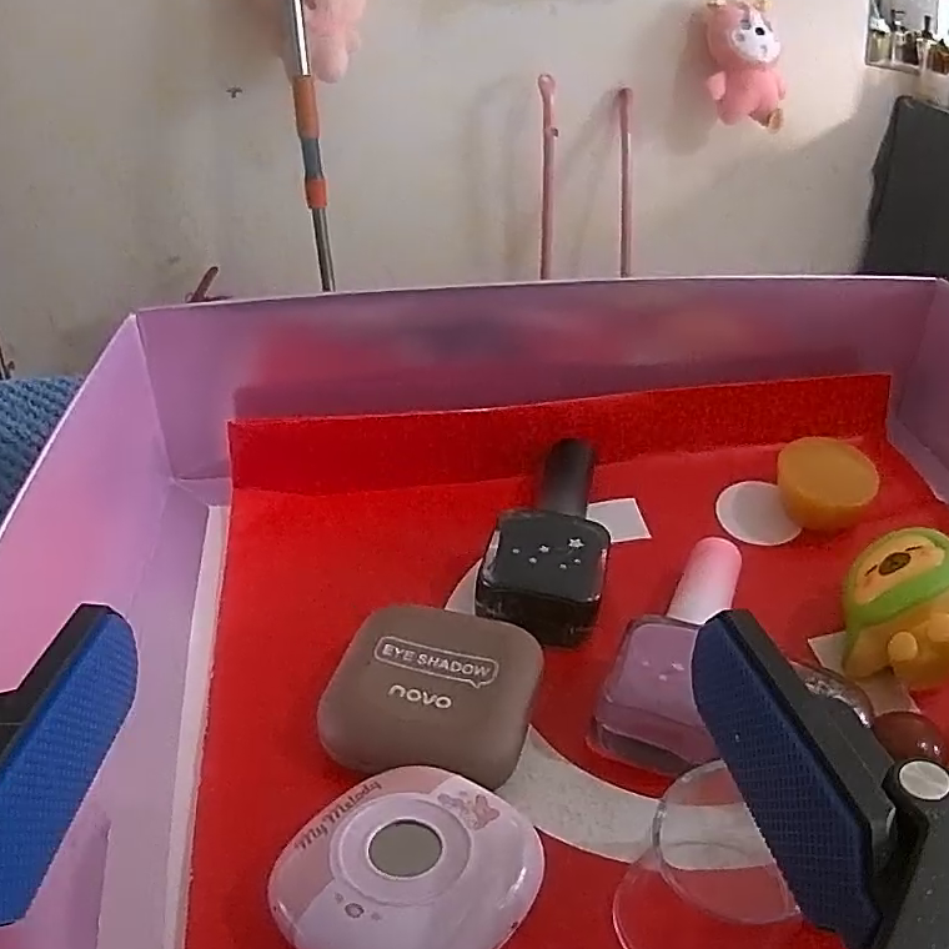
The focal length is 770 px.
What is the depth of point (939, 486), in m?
0.24
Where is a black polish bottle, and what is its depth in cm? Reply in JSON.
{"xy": [543, 558], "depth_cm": 20.3}
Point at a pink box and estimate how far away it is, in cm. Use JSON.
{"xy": [120, 513], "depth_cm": 20.9}
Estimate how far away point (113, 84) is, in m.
1.16
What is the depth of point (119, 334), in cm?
22.2
